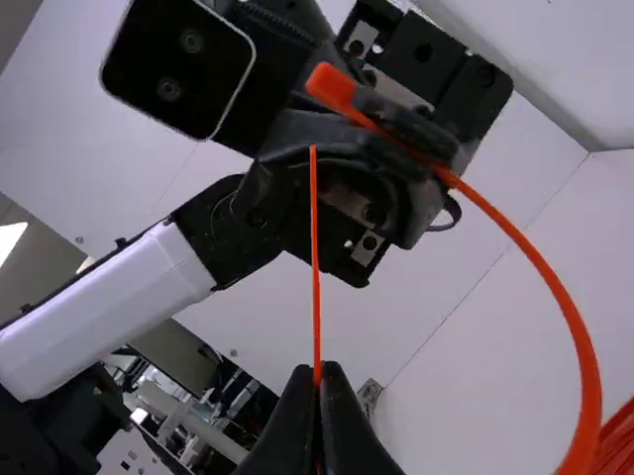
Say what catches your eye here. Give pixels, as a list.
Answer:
- strap [561, 296]

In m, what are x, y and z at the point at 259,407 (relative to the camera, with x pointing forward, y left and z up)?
(1.758, 0.269, -0.750)

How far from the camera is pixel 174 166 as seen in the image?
2.472 feet

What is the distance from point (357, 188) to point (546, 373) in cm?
47.5

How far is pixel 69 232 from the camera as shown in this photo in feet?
2.578

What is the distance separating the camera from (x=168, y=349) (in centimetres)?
158.1

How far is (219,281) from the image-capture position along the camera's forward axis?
0.247 m

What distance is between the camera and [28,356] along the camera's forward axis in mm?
271

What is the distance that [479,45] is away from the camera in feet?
2.358

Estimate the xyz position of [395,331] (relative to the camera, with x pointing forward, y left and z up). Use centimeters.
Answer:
(79.1, -15.7, -18.1)

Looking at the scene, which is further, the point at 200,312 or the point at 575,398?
the point at 200,312

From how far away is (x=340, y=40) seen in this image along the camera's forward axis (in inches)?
5.99

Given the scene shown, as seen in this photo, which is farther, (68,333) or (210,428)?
(210,428)

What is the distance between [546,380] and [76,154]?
0.877 metres

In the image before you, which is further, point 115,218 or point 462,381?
point 115,218

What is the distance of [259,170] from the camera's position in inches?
5.67

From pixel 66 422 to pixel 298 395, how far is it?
31.3 centimetres

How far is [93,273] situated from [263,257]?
12.3cm
